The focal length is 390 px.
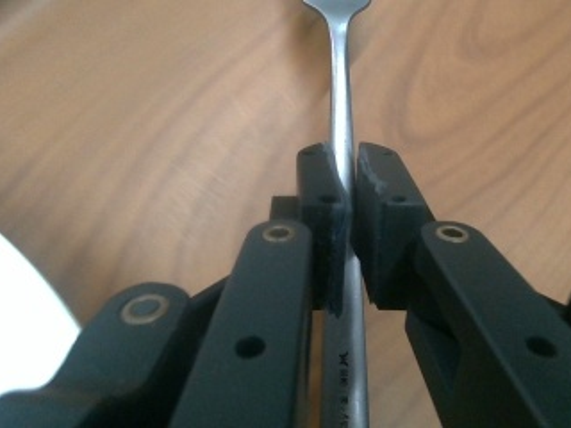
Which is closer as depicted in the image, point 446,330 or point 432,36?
point 446,330

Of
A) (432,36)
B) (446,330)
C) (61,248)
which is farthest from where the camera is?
(432,36)

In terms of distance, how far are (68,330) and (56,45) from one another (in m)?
0.09

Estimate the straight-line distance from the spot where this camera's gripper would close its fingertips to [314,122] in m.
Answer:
0.04

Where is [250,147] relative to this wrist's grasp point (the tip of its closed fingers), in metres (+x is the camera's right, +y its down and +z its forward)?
(-0.025, -0.017, 0.022)

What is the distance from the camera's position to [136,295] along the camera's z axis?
6.9 cm

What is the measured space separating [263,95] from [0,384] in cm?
10.3

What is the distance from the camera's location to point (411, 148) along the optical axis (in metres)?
0.13

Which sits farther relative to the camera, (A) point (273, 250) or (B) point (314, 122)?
(B) point (314, 122)

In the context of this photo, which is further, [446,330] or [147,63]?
[147,63]

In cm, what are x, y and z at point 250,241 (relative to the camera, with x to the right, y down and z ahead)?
(-0.7, 0.5, 7.7)

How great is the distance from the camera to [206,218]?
124mm

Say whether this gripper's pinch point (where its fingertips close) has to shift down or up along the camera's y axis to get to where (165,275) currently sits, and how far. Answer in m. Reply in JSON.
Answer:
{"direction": "down", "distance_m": 0.023}

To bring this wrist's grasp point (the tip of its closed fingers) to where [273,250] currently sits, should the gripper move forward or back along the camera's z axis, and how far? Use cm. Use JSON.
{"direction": "back", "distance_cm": 3.2}

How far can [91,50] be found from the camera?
0.13 meters

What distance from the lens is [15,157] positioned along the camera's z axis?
4.77 inches

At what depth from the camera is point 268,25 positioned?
135 millimetres

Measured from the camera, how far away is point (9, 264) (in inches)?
3.48

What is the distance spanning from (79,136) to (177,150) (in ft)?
0.10

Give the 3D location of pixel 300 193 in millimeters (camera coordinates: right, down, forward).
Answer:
(4, -5, 90)

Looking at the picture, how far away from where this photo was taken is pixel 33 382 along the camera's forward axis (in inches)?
3.45

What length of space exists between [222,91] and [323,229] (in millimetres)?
70

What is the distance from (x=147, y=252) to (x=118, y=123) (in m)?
0.04

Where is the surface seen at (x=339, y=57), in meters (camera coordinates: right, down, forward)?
(0.017, -0.049, 0.121)

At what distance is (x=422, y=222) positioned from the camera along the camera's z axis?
0.08m

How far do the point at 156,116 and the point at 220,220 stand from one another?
3.9 cm

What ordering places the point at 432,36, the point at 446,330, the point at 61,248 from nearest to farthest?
the point at 446,330, the point at 61,248, the point at 432,36
